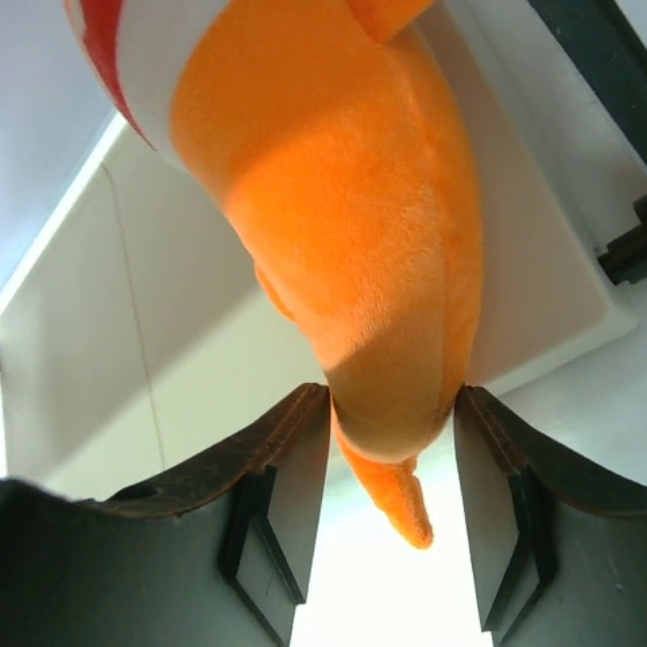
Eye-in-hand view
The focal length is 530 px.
How far off is the orange plush shark at pixel (x=309, y=111) from whoever took this picture? Round it. Tell me briefly.
Answer:
0.11 m, roughly.
